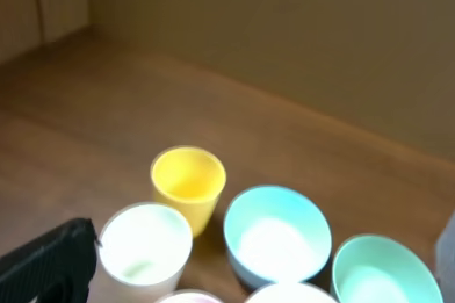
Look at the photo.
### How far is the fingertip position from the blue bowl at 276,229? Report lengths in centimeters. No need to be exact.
39

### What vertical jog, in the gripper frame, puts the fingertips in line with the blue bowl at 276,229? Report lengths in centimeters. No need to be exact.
down by 27

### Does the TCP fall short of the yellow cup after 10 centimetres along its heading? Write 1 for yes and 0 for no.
1

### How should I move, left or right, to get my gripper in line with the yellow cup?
left

